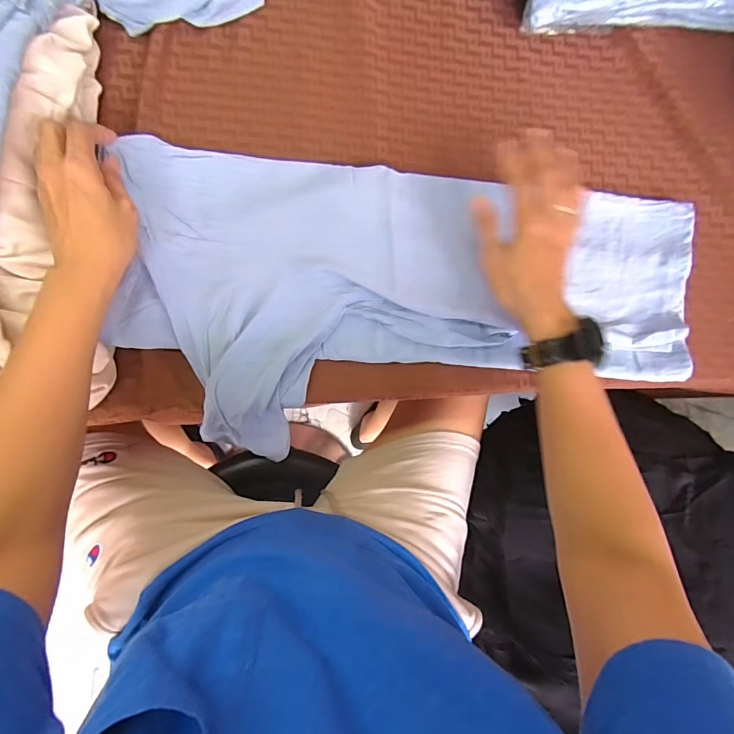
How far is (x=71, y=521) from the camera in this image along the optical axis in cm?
46.0

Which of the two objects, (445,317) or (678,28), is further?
(678,28)

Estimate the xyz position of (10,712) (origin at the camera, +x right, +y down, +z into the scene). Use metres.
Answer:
(-0.179, 0.173, 0.189)

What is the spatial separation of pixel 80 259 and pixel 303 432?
845mm

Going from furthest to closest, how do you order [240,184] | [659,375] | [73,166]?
1. [659,375]
2. [240,184]
3. [73,166]

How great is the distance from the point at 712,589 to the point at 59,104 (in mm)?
811

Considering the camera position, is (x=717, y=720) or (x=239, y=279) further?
(x=239, y=279)

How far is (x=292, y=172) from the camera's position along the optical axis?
0.46 meters

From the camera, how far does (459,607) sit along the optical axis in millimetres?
489

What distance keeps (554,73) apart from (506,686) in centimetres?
62.9

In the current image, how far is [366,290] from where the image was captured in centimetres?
44.9

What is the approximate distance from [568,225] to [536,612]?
0.45 metres

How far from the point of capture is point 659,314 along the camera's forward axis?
1.669ft

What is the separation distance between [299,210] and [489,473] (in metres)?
0.40

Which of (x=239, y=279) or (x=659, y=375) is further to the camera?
(x=659, y=375)

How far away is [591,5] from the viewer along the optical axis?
0.50 meters

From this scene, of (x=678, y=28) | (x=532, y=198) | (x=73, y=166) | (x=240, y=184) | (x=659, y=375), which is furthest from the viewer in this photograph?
(x=678, y=28)

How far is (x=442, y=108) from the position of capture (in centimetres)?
51.1

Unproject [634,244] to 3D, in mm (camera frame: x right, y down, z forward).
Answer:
(310, -140, 518)

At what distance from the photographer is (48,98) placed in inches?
14.89

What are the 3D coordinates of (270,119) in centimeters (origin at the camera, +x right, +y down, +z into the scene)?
(-10.8, -26.9, 47.6)

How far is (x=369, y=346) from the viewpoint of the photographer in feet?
1.50

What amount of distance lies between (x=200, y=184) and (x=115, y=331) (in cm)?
17.4
